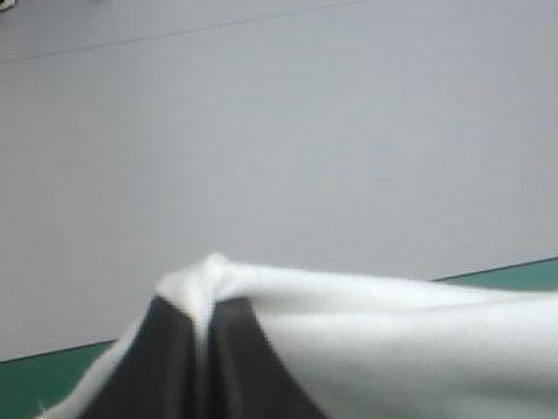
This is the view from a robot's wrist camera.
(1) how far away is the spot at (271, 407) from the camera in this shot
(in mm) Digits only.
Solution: 85
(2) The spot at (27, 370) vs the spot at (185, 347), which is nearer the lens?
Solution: spot at (185, 347)
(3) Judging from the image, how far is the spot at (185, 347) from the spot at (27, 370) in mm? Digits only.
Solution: 475
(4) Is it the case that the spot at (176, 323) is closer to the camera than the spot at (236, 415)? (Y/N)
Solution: N
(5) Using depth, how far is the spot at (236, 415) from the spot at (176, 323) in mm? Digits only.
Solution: 24
